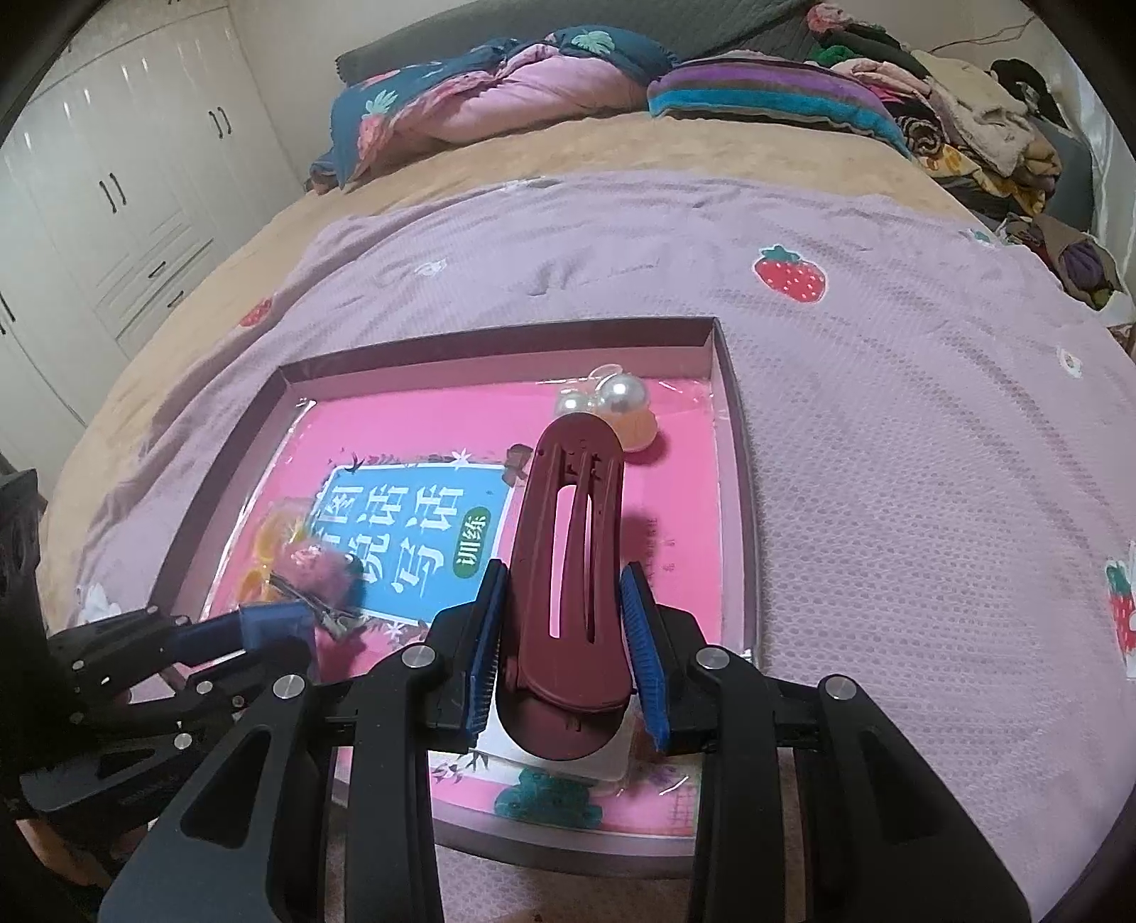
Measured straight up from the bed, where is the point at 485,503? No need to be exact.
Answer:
0 cm
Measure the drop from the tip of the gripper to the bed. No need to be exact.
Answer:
4 cm
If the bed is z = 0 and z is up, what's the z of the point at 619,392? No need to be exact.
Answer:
3 cm
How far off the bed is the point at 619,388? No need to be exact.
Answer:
3 cm
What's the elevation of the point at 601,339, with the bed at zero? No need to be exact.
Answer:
2 cm
